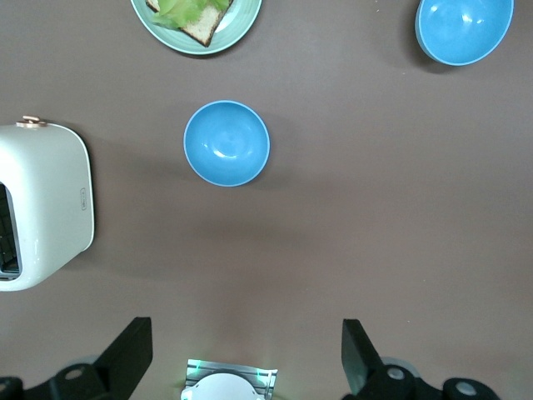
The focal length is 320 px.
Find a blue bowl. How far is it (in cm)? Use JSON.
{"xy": [226, 142], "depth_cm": 54.8}
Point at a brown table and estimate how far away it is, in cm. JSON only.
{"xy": [350, 251], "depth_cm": 62.3}
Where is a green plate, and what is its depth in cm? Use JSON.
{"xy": [242, 18], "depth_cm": 49.1}
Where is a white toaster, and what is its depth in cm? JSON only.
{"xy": [46, 212], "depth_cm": 45.0}
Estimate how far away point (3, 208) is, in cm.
48.6
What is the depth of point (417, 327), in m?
0.679
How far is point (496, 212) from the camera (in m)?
0.602
